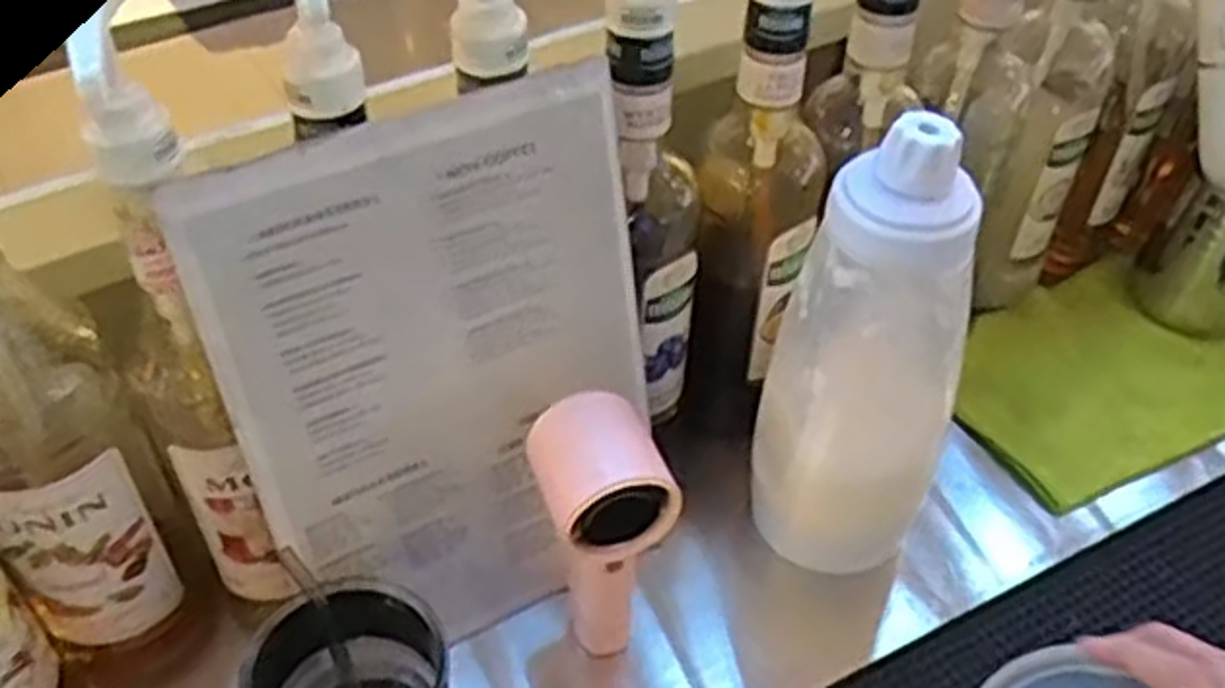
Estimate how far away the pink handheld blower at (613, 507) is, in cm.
57.0
